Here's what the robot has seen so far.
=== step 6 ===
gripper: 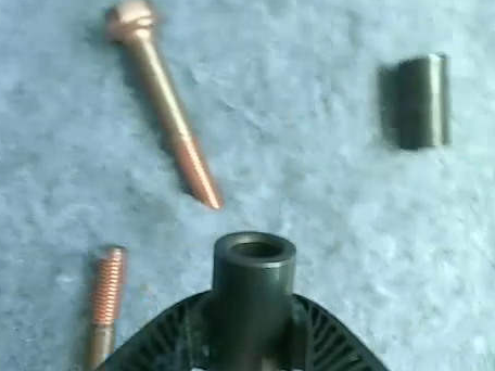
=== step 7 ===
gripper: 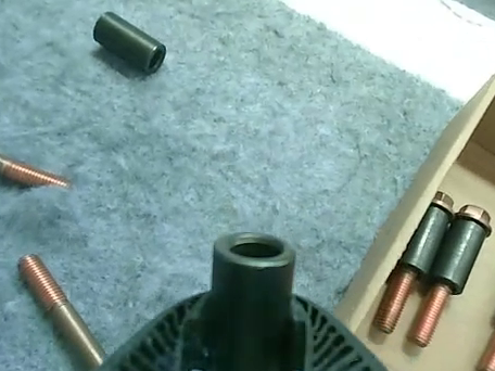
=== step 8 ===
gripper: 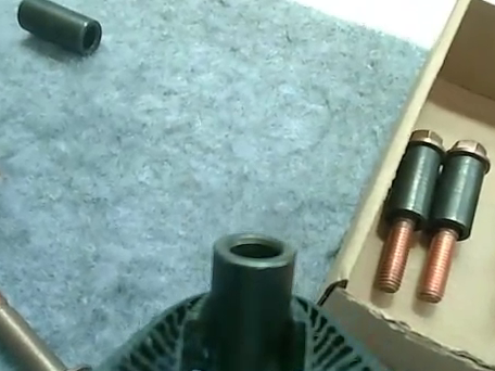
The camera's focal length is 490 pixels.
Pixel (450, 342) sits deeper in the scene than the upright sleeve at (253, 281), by 3.1 inches.
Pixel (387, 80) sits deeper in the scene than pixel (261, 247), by 5.3 inches.
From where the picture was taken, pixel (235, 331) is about 4.2 inches away.
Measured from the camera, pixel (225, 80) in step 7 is 10.9 inches away.
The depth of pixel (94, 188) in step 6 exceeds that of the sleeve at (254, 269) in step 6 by 2.8 inches.
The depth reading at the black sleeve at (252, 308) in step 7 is 4.2 inches.
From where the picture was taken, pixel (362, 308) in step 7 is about 7.0 inches away.
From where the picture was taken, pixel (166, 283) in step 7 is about 8.9 inches away.
